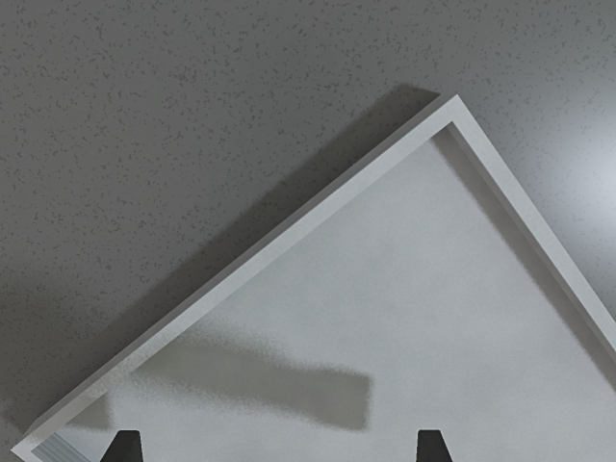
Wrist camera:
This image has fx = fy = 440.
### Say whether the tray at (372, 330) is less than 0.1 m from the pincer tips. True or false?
true

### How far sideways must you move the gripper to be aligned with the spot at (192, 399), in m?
left 0.033 m

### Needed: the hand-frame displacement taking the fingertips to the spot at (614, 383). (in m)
right 0.118 m, then up 0.014 m, then forward 0.021 m

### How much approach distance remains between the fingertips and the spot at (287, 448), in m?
about 0.023 m

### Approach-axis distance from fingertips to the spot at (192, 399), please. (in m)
about 0.022 m

